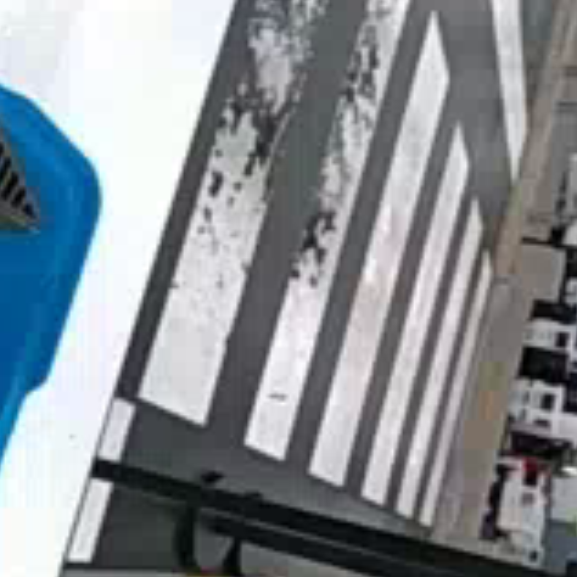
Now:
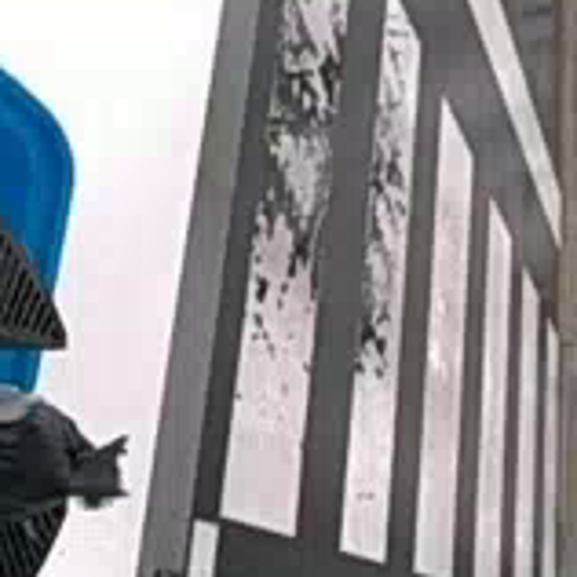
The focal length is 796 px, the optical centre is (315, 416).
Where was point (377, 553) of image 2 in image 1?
[278, 451]
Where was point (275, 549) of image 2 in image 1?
[184, 435]
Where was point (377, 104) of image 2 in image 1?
[366, 10]
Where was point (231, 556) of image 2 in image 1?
[142, 436]
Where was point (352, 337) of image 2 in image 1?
[294, 243]
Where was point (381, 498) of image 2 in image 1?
[292, 400]
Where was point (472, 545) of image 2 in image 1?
[368, 455]
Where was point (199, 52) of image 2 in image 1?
[205, 47]
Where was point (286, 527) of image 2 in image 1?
[198, 416]
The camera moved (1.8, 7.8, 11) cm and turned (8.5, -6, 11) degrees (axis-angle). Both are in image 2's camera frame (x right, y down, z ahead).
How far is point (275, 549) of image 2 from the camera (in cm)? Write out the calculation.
Same point in image 1: (184, 435)
Lens distortion: small
Corrected for the turn = (184, 435) rotated by (-8.5, 6, -11) degrees = (284, 570)
Disparity in y = 570 - 549 = 21 px
Pixels from centre = 570 - 416 = 154 px
Depth = (focal length * move down - pixels from centre * move ahead) / disparity = (796 * 7.8 - 154 * 11) / 21 = (6208.8 - 1694) / 21 = 4514.8 / 21 = 215.0 cm
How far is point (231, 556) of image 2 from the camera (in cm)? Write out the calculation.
Same point in image 1: (142, 436)
Lens distortion: small
Corrected for the turn = (142, 436) rotated by (-8.5, 6, -11) degrees = (243, 578)
Disparity in y = 578 - 556 = 22 px
Pixels from centre = 578 - 416 = 162 px
Depth = (focal length * move down - pixels from centre * move ahead) / disparity = (796 * 7.8 - 162 * 11) / 22 = (6208.8 - 1782) / 22 = 4426.8 / 22 = 201.2 cm
